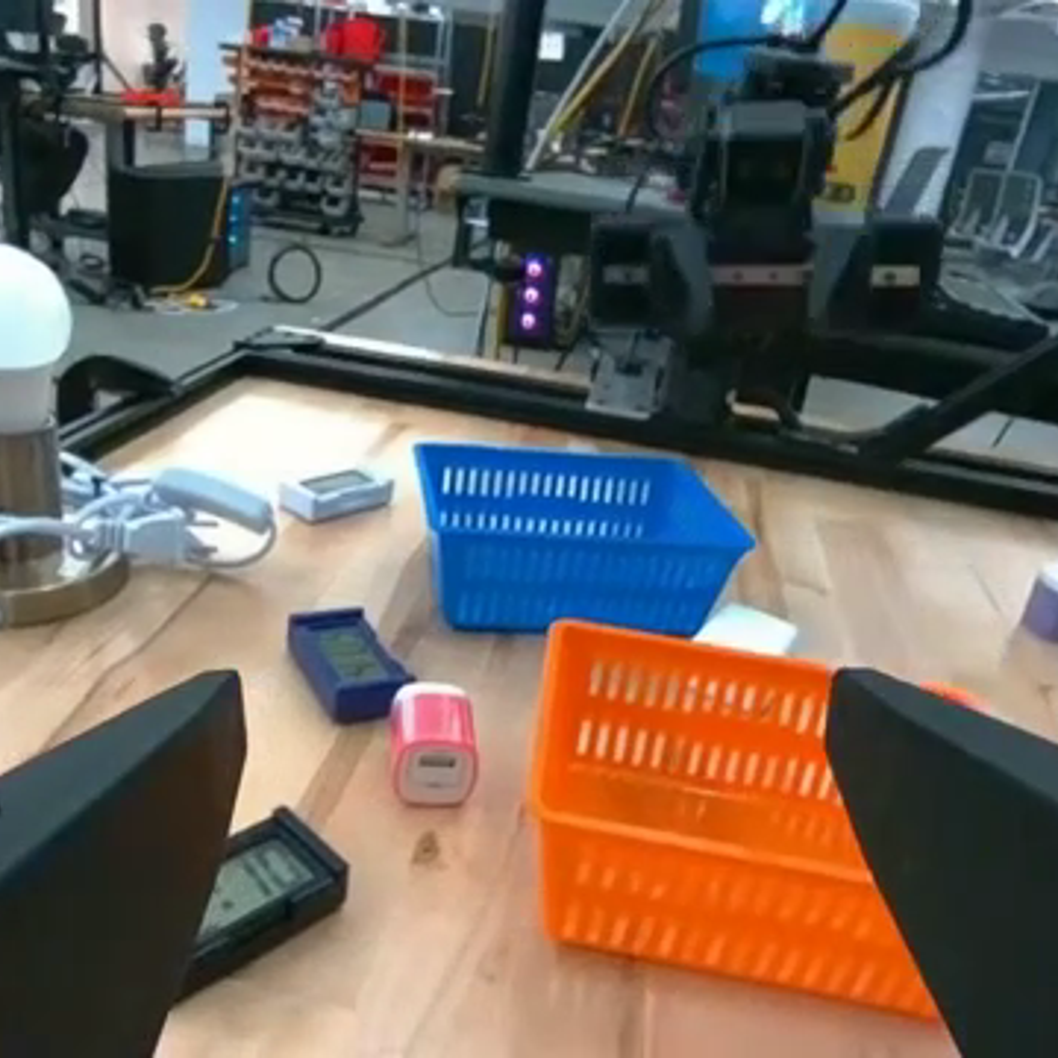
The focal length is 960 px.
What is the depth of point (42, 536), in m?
0.409
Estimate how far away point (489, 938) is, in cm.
28.6
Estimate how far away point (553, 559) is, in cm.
43.3
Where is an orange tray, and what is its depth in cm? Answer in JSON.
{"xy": [706, 877], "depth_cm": 25.4}
